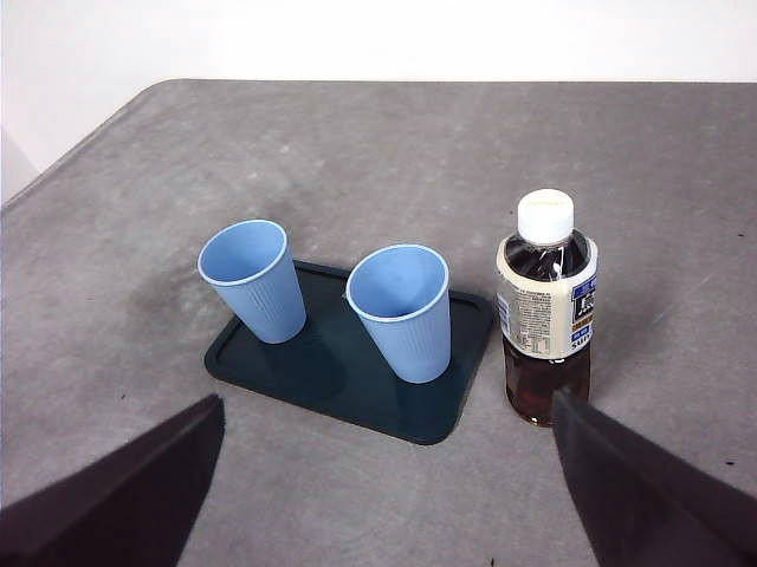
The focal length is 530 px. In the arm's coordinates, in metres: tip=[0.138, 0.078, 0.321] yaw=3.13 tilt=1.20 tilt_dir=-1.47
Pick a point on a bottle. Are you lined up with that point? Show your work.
Bottle: at (548, 260)
Spot straight below the gripper: below the picture
Gap right in the picture ≈ 0.065 m
Gap up in the picture ≈ 0.166 m
Picture right, in the arm's axes = (cos(yaw), sin(yaw)) = (cos(3.13), sin(3.13)) = (-1.000, 0.012)
Picture up, in the arm's axes = (-sin(yaw), cos(yaw)) = (-0.012, -1.000)
Move = gap right × picture right + gap up × picture up = 0.065 × (-1.000, 0.012) + 0.166 × (-0.012, -1.000) = (-0.067, -0.165) m
Target = tip + move = (0.138, 0.078) + (-0.067, -0.165) = (0.071, -0.087) m
Length of the move = √((-0.067)² + (-0.165)²) = 0.178 m
Lined up (within 0.02 m)? 0.178 ≥ 0.02, so no
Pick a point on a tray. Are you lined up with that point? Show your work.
Tray: at (329, 371)
Spot straight below the gripper: below the picture
Gap right in the picture ≈ -0.129 m
Gap up in the picture ≈ 0.235 m
Picture right, in the arm's axes = (cos(yaw), sin(yaw)) = (cos(3.13), sin(3.13)) = (-1.000, 0.012)
Picture up, in the arm's axes = (-sin(yaw), cos(yaw)) = (-0.012, -1.000)
Move = gap right × picture right + gap up × picture up = -0.129 × (-1.000, 0.012) + 0.235 × (-0.012, -1.000) = (0.126, -0.237) m
Target = tip + move = (0.138, 0.078) + (0.126, -0.237) = (0.264, -0.159) m
Length of the move = √(0.126² + (-0.237)²) = 0.268 m
Lined up (within 0.02 m)? 0.268 ≥ 0.02, so no
